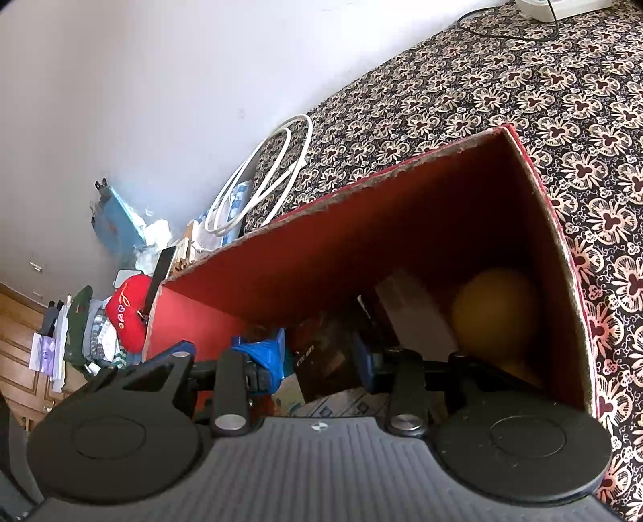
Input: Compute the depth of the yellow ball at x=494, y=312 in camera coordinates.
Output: I'd say 13.1 cm.
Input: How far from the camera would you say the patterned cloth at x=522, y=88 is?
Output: 21.8 cm.
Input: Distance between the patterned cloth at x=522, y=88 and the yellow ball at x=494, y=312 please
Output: Looks like 25.5 cm.
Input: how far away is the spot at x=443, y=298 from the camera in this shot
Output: Looks like 17.3 cm.
